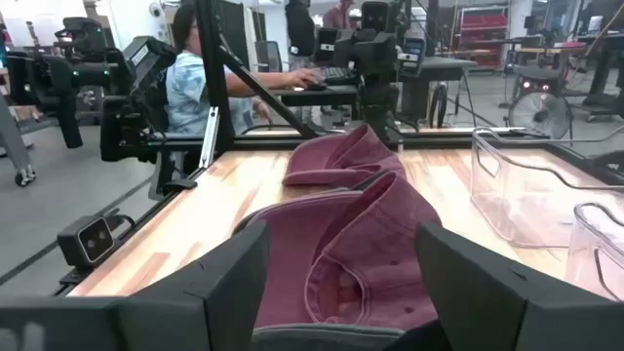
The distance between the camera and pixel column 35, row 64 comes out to 56.8 centimetres.
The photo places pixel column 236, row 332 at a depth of 7.4 centimetres.
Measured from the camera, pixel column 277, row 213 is 31.0 centimetres away.
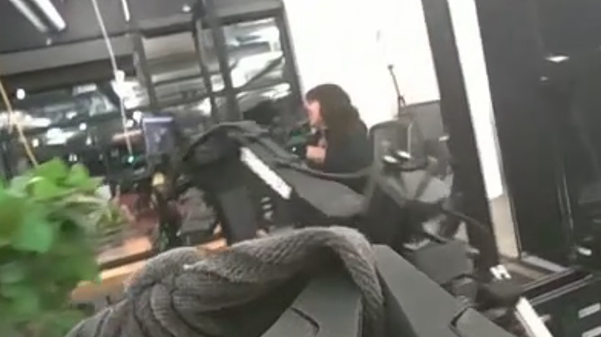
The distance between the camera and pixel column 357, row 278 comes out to 8.7 centimetres.
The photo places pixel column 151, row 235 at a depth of 223.2 centimetres.
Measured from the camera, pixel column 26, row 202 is 44.3 centimetres away.
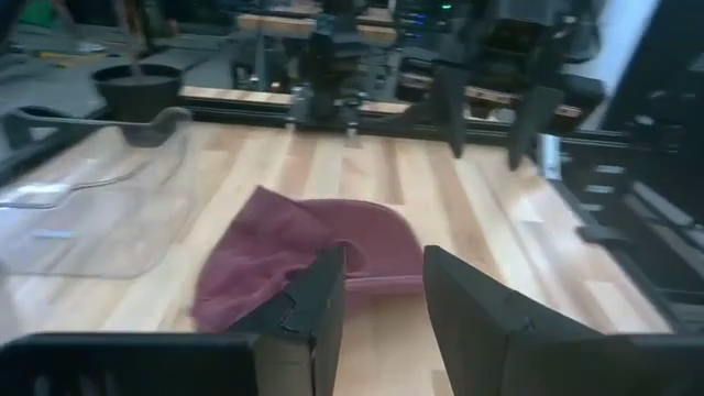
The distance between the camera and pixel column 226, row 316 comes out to 27.9 centimetres.
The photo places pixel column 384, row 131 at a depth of 64.2 centimetres.
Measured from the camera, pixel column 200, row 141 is 57.5 centimetres away.
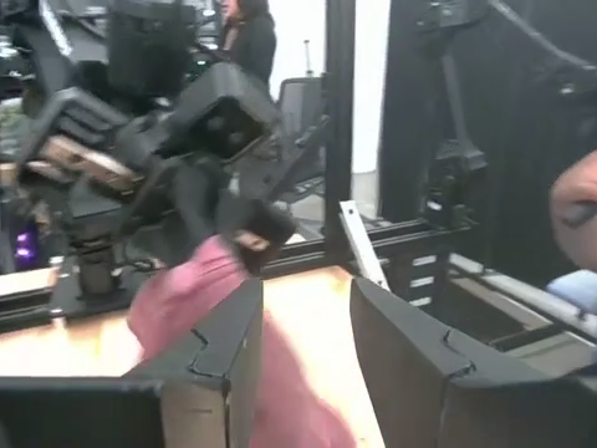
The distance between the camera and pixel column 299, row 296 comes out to 57.3 centimetres.
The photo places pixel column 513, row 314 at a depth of 212.7 centimetres.
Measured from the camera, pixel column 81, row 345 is 46.2 centimetres away.
